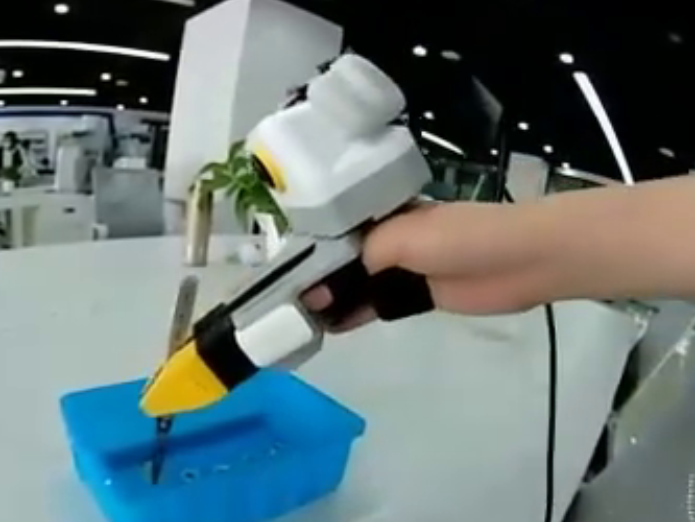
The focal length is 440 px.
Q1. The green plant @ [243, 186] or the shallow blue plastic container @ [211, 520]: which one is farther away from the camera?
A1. the green plant

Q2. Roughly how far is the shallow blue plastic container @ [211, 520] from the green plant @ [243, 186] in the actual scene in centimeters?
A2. 65.0 centimeters

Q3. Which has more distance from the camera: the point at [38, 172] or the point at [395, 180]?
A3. the point at [38, 172]

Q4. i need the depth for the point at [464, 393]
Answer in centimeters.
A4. 47.1 centimeters

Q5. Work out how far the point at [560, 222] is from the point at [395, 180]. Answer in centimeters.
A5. 7.6 centimeters

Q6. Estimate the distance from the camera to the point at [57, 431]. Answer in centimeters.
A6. 26.3 centimeters

